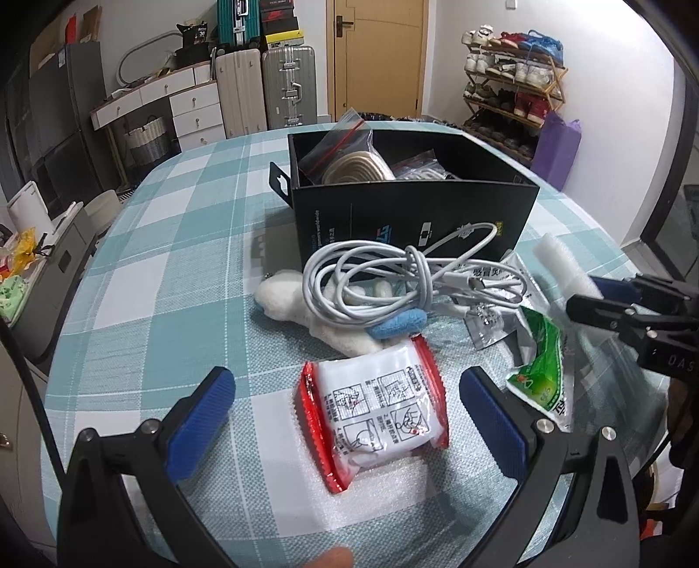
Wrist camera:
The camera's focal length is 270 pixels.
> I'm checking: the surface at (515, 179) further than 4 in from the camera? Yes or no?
Yes
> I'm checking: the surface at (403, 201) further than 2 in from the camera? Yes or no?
Yes
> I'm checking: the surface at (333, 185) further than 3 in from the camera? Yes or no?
Yes
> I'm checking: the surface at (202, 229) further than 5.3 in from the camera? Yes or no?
Yes
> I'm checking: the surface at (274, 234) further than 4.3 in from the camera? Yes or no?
Yes
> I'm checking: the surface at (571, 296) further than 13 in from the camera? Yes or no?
No
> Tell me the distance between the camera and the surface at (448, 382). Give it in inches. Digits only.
5.3
